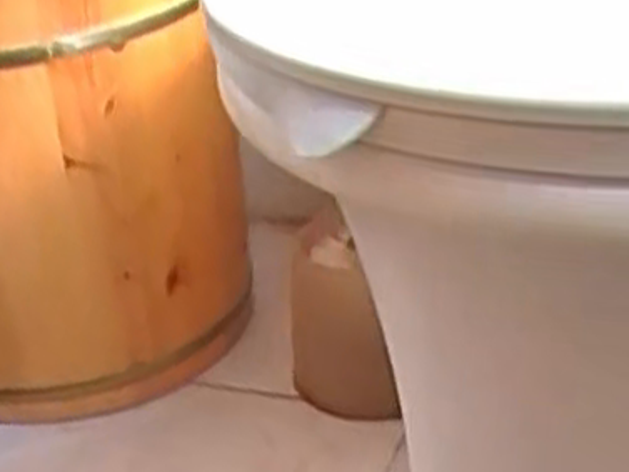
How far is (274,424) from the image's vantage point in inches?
35.57

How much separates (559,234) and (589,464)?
0.121m

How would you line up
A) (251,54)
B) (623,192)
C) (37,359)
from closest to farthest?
1. (623,192)
2. (251,54)
3. (37,359)

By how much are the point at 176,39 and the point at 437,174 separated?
0.541m

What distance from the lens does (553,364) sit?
379 millimetres

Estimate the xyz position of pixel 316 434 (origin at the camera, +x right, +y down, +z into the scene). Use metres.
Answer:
(0.001, 0.148, 0.888)

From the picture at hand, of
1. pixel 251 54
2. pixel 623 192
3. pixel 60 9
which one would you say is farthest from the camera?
pixel 60 9

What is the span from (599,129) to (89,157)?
1.906 feet

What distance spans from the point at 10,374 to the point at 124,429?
0.324 ft

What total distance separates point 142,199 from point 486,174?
1.859 feet

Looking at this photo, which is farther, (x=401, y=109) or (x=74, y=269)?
(x=74, y=269)

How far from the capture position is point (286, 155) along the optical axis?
1.211 feet

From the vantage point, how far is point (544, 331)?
0.367 meters

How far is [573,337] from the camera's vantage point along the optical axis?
0.364 metres

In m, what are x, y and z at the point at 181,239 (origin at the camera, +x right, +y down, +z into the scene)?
(-0.102, 0.002, 0.899)

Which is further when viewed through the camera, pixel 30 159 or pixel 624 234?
pixel 30 159

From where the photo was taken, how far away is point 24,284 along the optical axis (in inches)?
34.30

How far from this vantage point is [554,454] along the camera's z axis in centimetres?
41.4

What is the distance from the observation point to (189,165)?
882 millimetres

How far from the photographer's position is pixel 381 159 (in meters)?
0.338

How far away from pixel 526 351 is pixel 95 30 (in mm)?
522

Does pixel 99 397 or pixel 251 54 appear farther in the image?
pixel 99 397

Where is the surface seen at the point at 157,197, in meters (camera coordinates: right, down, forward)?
(-0.116, -0.028, 0.865)
